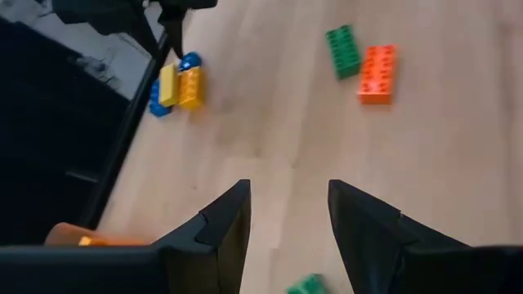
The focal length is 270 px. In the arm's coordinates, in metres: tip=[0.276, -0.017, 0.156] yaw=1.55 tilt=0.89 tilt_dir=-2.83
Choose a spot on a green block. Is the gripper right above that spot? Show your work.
Green block: at (346, 55)
Going straight down, the gripper lands at: (342, 244)
Gap right in the image ≈ 0.035 m
Gap up in the image ≈ 0.203 m
Image right, in the arm's axes = (cos(yaw), sin(yaw)) = (cos(1.55), sin(1.55)) = (0.021, 1.000)
Image up, in the arm's axes = (-sin(yaw), cos(yaw)) = (-1.000, 0.021)
Move = gap right × image right + gap up × image up = 0.035 × (0.021, 1.000) + 0.203 × (-1.000, 0.021) = (-0.202, 0.039) m
Goal = tip + move = (0.276, -0.017) + (-0.202, 0.039) = (0.074, 0.022) m
Length of the move = √((-0.202)² + 0.039²) = 0.206 m
Lined up (within 0.02 m)? 0.206 ≥ 0.02, so no
